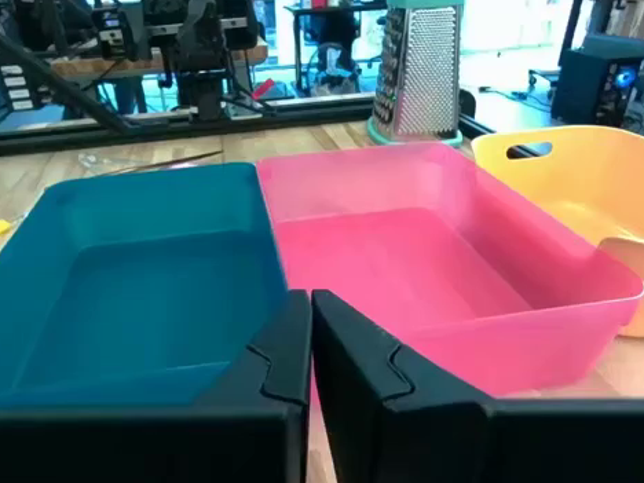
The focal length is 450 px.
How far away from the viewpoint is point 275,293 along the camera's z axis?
1.021ft

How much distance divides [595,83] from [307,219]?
3.203 meters

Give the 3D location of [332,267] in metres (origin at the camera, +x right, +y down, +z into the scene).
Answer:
(0.007, 0.022, 0.376)

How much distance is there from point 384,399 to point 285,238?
36.1cm

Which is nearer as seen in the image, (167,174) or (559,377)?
(559,377)

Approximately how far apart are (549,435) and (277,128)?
69.9 centimetres

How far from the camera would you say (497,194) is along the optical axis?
1.198ft

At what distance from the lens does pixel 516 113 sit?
3.517 meters

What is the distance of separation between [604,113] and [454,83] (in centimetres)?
302.0

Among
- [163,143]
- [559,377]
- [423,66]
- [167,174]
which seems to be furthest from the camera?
[163,143]

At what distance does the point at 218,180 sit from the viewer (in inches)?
16.16

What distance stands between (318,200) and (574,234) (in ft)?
0.733

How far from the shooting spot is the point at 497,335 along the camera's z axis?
0.231 m

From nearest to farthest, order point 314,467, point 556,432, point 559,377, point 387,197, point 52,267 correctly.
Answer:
point 556,432
point 314,467
point 559,377
point 52,267
point 387,197

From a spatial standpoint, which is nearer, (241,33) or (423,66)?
(241,33)

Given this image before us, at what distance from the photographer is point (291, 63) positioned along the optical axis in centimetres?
363.0

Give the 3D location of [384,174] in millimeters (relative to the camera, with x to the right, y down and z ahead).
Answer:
(60, -67, 450)

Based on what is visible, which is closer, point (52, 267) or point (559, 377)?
point (559, 377)

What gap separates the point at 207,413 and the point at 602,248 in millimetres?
296

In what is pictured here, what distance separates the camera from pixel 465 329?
0.221 m

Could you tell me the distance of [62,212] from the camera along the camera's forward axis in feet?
1.227

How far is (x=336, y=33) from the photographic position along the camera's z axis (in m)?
3.596

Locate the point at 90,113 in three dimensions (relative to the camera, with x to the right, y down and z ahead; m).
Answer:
(-0.347, -0.192, 0.631)
